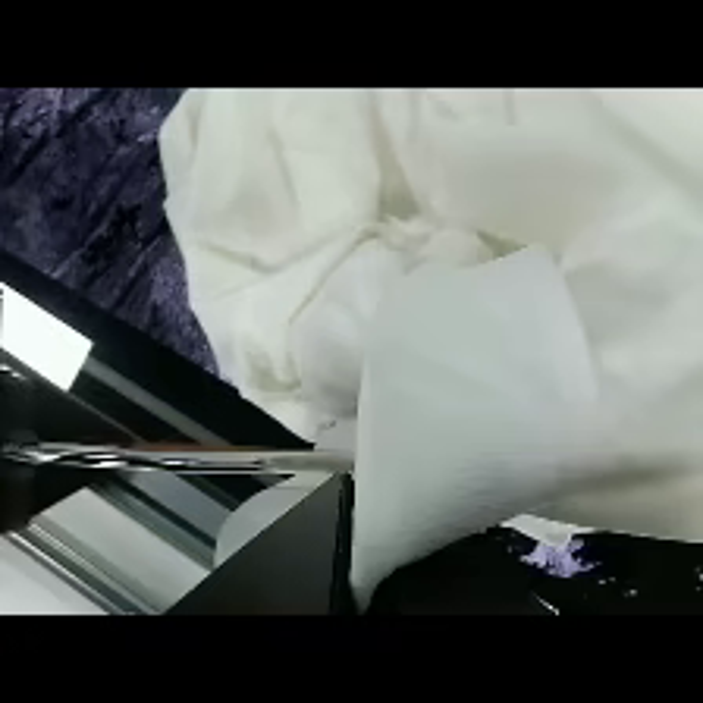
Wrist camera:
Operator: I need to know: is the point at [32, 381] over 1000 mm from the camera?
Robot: Nope
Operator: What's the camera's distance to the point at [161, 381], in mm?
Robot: 530
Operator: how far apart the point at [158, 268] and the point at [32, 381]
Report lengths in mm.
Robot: 136
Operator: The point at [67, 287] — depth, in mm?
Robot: 549
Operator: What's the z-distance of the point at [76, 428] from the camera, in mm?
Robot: 549
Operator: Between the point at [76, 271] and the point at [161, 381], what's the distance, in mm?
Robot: 108
